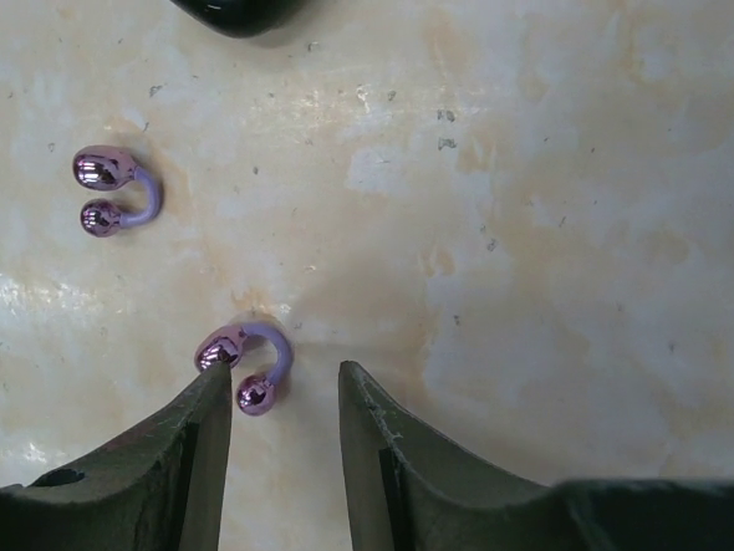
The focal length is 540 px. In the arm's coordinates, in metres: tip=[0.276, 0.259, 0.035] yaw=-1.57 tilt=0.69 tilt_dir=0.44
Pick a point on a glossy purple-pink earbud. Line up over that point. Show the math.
Glossy purple-pink earbud: at (219, 348)
Going straight down, the gripper lands at: (306, 353)
Offset right in the image ≈ -0.026 m
Offset up in the image ≈ 0.001 m
Image right, in the arm's axes = (cos(yaw), sin(yaw)) = (cos(-1.57), sin(-1.57)) = (0.001, -1.000)
Image up, in the arm's axes = (-sin(yaw), cos(yaw)) = (1.000, 0.001)
Move = offset right · image right + offset up · image up = -0.026 · (0.001, -1.000) + 0.001 · (1.000, 0.001) = (0.001, 0.026) m
Goal = tip + move = (0.276, 0.259) + (0.001, 0.026) = (0.277, 0.285) m
Distance to move = √(0.001² + 0.026²) = 0.026 m
Lined up before moving (within 0.02 m)? 0.026 ≥ 0.02, so no
